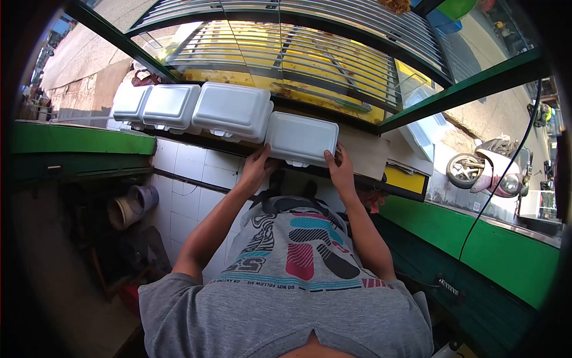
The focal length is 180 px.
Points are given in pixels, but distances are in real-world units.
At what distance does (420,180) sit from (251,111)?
0.589 m

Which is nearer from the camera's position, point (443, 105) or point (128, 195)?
point (443, 105)

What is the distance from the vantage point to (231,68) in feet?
1.271

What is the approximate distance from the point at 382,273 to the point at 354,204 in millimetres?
178

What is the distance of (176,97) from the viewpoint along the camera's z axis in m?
0.375

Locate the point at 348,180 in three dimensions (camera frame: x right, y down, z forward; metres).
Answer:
(0.143, 0.010, 0.428)

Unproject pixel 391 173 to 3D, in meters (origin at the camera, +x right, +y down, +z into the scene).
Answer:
(0.323, -0.009, 0.520)

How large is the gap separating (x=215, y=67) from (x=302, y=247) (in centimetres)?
46.4

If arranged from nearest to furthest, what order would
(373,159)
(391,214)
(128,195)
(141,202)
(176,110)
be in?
1. (176,110)
2. (373,159)
3. (391,214)
4. (128,195)
5. (141,202)

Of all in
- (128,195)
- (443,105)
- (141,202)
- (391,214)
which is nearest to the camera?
(443,105)

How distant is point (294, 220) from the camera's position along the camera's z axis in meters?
0.366

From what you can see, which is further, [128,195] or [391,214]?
[128,195]

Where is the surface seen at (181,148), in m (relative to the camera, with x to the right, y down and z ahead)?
(-0.896, -0.227, 1.316)

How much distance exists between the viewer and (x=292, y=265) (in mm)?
222

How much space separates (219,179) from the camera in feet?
4.445

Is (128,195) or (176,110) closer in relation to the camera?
(176,110)

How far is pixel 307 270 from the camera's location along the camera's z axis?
0.219 meters

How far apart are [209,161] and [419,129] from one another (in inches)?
53.58

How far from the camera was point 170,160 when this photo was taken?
1.318 metres

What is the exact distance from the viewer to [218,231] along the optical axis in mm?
383

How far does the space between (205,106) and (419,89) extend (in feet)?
2.332

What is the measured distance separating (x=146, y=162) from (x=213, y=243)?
1404mm

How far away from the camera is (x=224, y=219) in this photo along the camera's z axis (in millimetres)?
392
